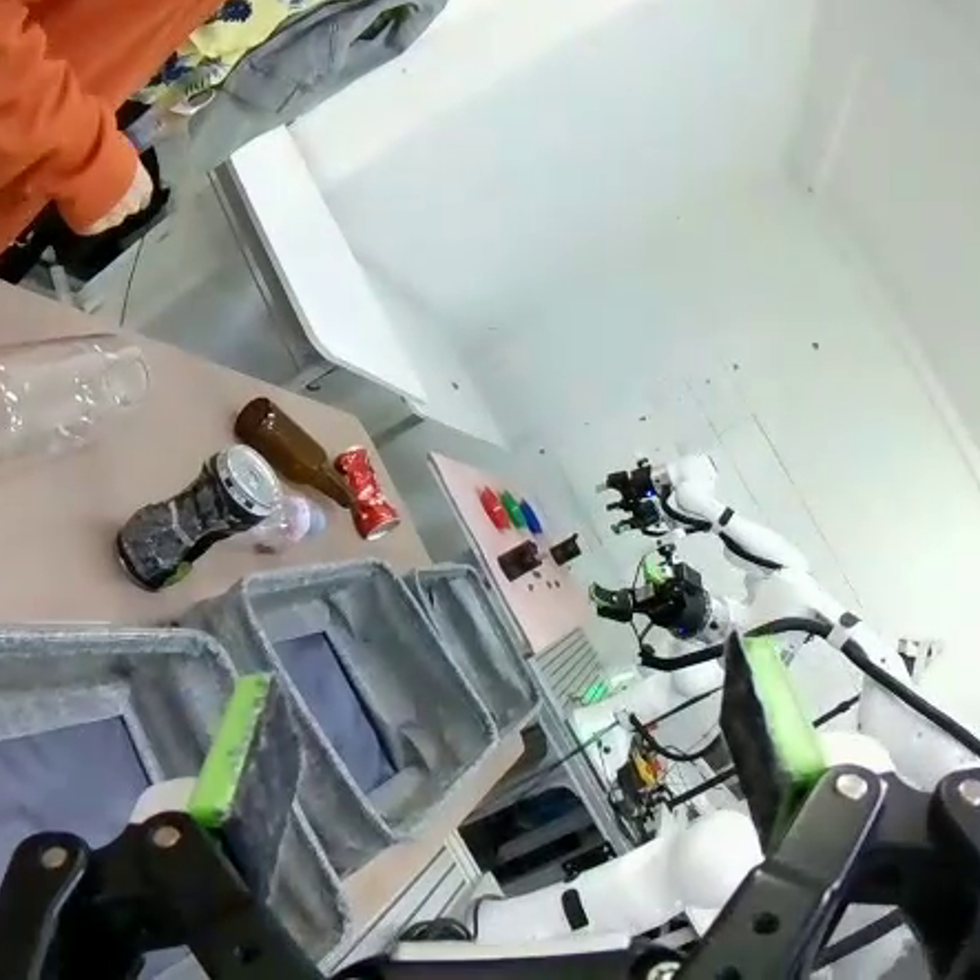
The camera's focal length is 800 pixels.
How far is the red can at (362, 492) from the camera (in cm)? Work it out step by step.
True span: about 12.5 cm
Endpoints: (343, 452), (384, 535)
Span in the image = sqrt((384 - 343)^2 + (535 - 452)^2) = 93 px
Depth = focal length * true span / span in the image = 800 * 12.5 / 93 = 107.5 cm
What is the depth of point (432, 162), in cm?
245.2
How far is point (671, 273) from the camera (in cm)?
387.7
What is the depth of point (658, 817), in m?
2.087
